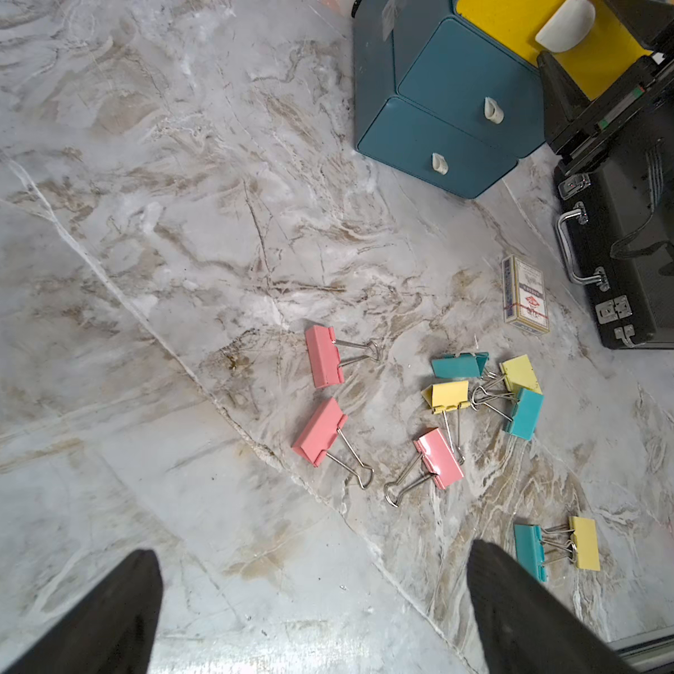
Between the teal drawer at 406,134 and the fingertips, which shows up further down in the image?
The fingertips
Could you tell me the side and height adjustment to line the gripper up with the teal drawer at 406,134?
Right by 10.1 cm and up by 9.9 cm
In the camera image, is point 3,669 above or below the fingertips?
Below
